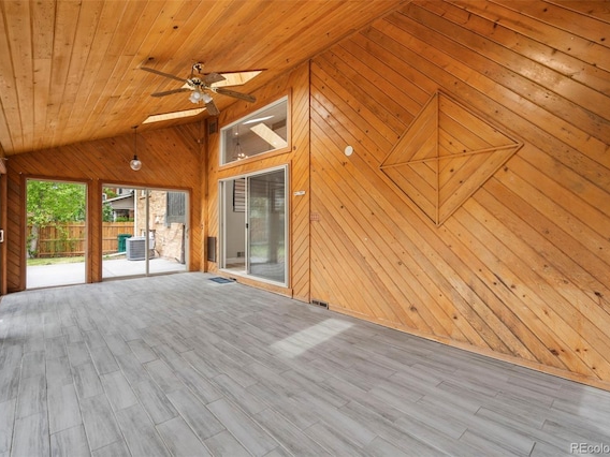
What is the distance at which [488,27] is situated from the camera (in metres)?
2.78

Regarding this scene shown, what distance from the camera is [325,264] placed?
14.0 ft

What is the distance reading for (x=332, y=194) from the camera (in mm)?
4163

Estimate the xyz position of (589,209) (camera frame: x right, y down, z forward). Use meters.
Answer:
(2.27, -0.15, 2.35)

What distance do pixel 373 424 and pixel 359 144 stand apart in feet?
10.2

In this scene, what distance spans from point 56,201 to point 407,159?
8720mm

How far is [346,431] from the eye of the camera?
66.9 inches

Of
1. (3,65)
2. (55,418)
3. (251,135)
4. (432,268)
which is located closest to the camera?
(55,418)

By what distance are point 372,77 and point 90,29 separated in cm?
297

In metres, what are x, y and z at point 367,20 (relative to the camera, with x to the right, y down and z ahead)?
(0.79, -2.65, 3.64)

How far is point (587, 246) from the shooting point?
2364mm

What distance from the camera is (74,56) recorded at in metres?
2.33

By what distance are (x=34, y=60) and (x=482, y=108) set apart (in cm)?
398

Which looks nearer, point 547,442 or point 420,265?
point 547,442

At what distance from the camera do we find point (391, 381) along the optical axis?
2.28 m

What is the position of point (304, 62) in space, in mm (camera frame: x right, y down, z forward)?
(-18, -2654, 4537)

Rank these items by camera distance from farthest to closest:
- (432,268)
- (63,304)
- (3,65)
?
(63,304), (432,268), (3,65)

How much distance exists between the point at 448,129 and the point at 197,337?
350 cm

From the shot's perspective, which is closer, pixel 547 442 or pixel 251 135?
pixel 547 442

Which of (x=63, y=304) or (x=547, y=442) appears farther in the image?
(x=63, y=304)

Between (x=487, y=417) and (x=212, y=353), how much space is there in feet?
7.29

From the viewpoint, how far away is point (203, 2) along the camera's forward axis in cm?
225

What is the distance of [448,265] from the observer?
3.07 metres
